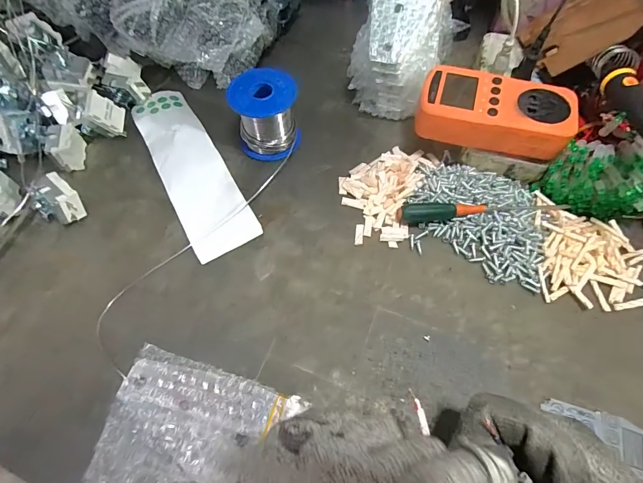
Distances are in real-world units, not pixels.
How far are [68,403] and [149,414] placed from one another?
7.0cm

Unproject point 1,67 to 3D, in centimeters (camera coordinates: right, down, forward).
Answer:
(-30.6, -16.7, 33.6)

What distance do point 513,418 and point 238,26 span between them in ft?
1.351

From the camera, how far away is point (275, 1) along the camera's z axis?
41.9 cm

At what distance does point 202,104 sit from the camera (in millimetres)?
394

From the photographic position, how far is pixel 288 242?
0.316 metres

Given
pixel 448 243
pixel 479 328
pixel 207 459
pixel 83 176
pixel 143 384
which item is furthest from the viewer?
pixel 83 176

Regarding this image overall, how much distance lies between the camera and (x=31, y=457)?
0.233 m

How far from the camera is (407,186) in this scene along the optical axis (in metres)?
0.329

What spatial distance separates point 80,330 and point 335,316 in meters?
0.202

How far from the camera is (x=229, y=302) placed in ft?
0.955

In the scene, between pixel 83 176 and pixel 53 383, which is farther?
pixel 83 176

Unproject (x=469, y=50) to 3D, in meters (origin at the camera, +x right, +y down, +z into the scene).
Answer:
(0.186, -0.240, 0.442)

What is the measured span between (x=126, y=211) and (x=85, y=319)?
0.341 feet

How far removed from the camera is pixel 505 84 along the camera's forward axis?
30.9 centimetres

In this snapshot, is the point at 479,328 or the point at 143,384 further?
the point at 479,328

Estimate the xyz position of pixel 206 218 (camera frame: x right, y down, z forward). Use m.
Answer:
(-0.105, -0.021, 0.321)

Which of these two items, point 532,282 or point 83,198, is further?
point 83,198

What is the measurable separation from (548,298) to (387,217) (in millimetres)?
146

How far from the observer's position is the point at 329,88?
0.410 metres

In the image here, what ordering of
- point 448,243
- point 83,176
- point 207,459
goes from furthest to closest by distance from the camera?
point 83,176 > point 448,243 > point 207,459

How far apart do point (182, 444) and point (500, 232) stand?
29.5 cm

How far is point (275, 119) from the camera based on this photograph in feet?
1.115
